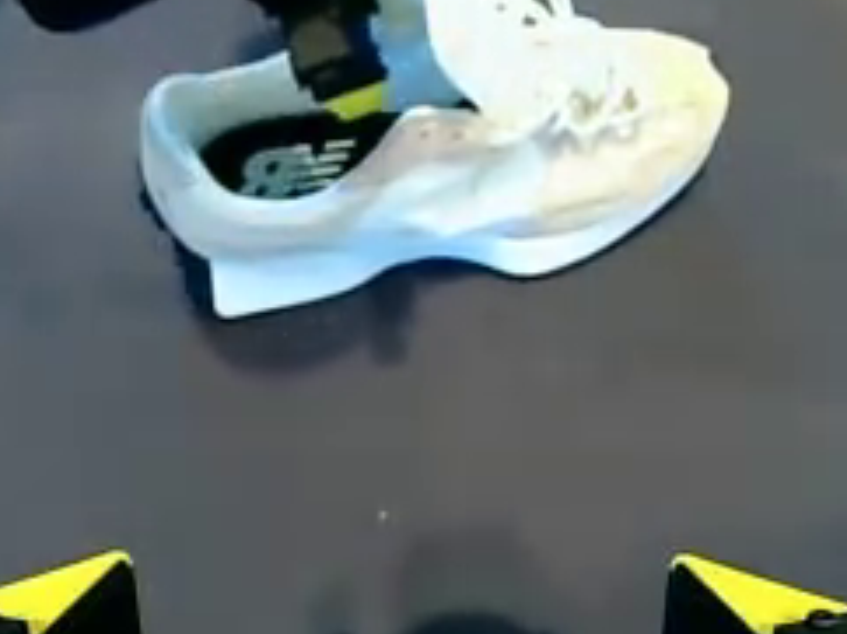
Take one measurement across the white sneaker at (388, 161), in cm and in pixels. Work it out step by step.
Physical span ~ 21.9 cm
Opposite edges: (213, 279), (598, 22)
Span in the image = sqrt((598 - 213)**2 + (279 - 22)**2) = 463 px
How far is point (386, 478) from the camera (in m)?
0.335
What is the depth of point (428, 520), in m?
0.327
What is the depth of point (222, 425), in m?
0.351
